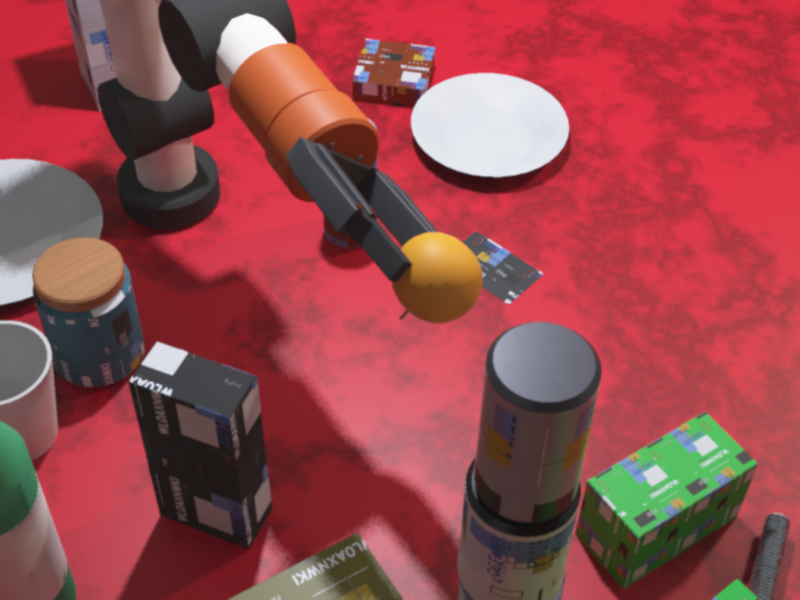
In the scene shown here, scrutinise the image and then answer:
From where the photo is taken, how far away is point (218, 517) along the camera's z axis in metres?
1.00

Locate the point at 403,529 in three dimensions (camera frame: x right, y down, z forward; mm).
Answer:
(3, 188, 1034)

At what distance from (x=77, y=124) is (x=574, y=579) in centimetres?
73.1

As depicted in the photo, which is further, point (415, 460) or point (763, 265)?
point (763, 265)

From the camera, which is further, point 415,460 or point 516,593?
point 415,460

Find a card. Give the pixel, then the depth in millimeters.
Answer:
(501, 269), 1229 millimeters

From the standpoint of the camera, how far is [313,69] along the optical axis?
0.94 m

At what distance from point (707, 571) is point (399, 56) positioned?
26.45 inches

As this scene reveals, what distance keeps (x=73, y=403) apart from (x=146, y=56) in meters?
0.32

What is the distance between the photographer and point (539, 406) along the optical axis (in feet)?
2.28

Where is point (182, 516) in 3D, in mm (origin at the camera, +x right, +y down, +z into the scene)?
(-176, 175, 1024)

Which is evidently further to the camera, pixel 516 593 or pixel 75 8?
pixel 75 8

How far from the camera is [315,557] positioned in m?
0.93

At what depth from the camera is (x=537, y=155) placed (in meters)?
1.32

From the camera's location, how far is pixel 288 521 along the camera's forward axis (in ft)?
3.40

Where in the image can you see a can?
(535, 420)

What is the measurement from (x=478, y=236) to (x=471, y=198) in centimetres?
5.6

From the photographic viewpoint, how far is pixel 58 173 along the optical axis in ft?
4.22

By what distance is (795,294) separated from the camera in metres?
1.21
